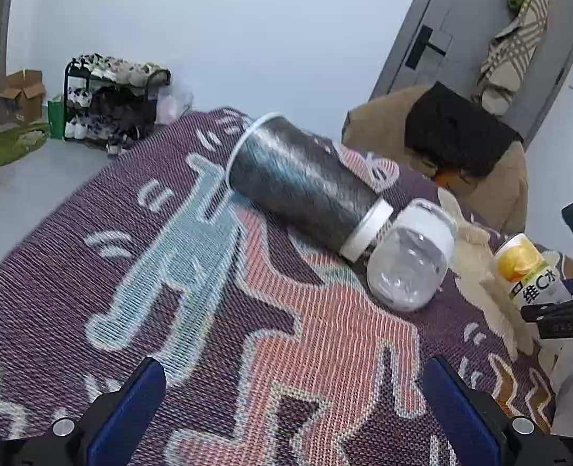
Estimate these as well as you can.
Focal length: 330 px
**Question:** What's the length of the vector from the spot at 530,97 to the spot at 446,291 (cm)? Number only.
**Answer:** 164.1

**Question:** In this photo, does the grey door at pixel 477,26 lie less than 70 centimeters from the point the shot was taken from? (yes/no)
**Answer:** No

